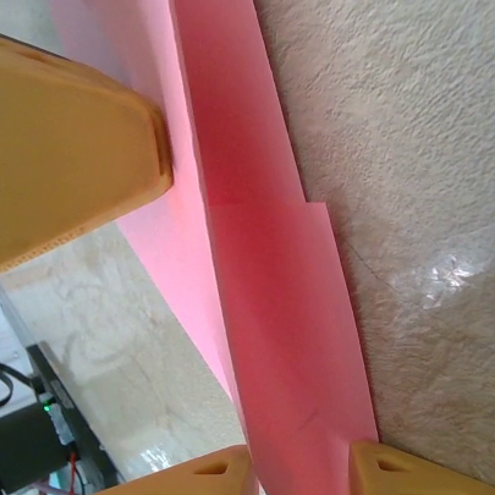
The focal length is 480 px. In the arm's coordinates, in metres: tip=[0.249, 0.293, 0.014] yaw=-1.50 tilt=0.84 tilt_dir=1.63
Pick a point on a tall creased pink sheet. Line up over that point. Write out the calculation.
Tall creased pink sheet: at (234, 247)
Going straight down, the gripper lands at: (306, 464)
Gap right in the picture ≈ -0.013 m
Gap up in the picture ≈ 0.042 m
Picture right, in the arm's axes = (cos(yaw), sin(yaw)) = (cos(-1.50), sin(-1.50)) = (0.071, -0.997)
Picture up, in the arm's axes = (-sin(yaw), cos(yaw)) = (0.997, 0.071)
Move = gap right × picture right + gap up × picture up = -0.013 × (0.071, -0.997) + 0.042 × (0.997, 0.071) = (0.041, 0.016) m
New position = tip + move = (0.249, 0.293) + (0.041, 0.016) = (0.290, 0.309) m
Distance to move = √(0.041² + 0.016²) = 0.044 m
Lined up before moving (within 0.02 m)? 0.044 ≥ 0.02, so no
